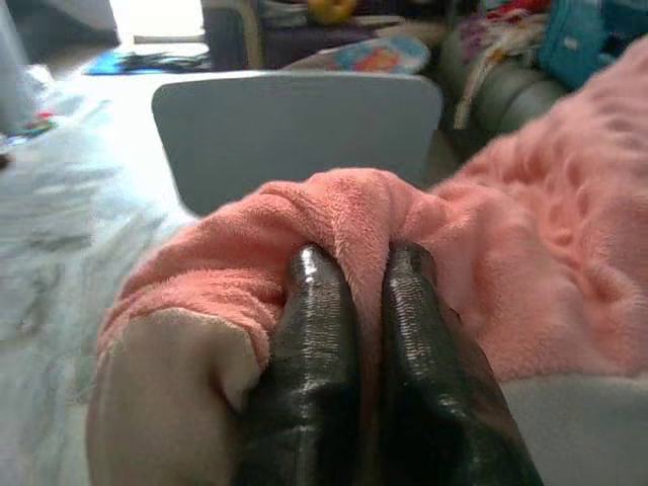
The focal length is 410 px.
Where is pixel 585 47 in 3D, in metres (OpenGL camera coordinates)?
(0.593, 0.457, -0.937)

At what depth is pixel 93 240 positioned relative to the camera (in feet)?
3.986

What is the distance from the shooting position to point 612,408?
85 millimetres

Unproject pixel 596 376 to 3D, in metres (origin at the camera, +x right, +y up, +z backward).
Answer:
(0.057, -0.028, -0.087)

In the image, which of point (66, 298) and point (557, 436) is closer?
point (557, 436)

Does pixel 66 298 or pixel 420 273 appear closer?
pixel 420 273

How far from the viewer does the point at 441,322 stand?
0.216 ft

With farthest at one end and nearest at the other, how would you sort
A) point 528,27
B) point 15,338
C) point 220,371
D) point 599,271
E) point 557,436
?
1. point 528,27
2. point 15,338
3. point 599,271
4. point 557,436
5. point 220,371

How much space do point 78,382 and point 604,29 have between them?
138.3 cm

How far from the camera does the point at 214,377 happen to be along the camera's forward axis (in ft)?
0.208

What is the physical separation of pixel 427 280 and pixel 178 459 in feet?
0.170

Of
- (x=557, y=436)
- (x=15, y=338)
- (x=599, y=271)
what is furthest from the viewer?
(x=15, y=338)

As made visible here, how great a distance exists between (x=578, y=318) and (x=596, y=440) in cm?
2.6

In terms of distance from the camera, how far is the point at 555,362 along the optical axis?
8.8 cm

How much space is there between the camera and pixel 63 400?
87.4cm

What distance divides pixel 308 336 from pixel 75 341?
3.630 feet

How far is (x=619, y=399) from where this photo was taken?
0.085 metres

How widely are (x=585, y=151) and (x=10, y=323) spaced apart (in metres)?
1.236

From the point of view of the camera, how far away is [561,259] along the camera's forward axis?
0.393ft

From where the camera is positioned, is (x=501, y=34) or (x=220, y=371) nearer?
(x=220, y=371)

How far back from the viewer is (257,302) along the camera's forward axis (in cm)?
8.4

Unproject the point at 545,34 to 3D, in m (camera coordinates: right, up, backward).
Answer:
(0.577, 0.560, -1.082)

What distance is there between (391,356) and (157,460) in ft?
0.134
